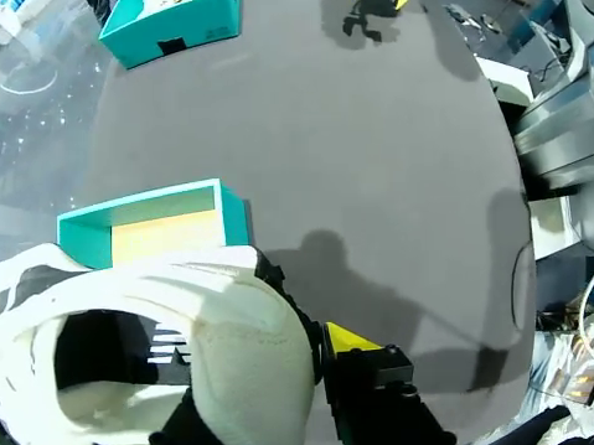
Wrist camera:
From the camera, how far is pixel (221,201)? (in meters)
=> 0.294 meters
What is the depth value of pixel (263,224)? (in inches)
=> 16.9 inches
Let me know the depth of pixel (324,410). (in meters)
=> 0.387 meters
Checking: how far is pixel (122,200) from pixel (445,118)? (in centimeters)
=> 59.5 centimeters
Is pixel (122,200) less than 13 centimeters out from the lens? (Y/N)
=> N
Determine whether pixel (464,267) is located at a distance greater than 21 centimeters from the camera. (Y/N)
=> Y
